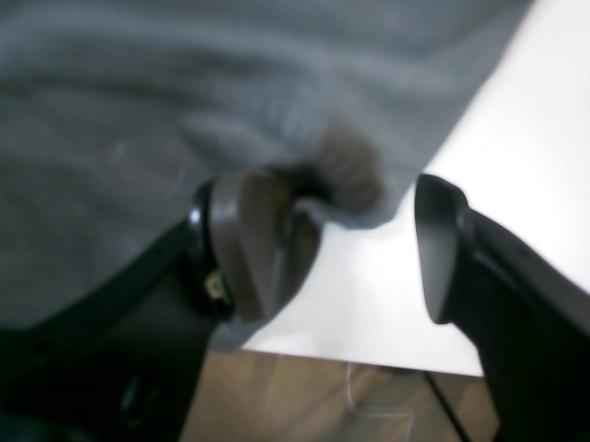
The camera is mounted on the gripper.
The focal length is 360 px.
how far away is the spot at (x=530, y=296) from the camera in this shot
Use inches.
2.4
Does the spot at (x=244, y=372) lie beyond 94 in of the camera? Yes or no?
No.
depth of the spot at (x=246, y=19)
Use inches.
4.5
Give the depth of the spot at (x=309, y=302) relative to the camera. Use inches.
5.8
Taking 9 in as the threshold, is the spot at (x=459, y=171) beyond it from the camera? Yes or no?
No.
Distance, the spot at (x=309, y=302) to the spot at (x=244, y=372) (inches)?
35.5
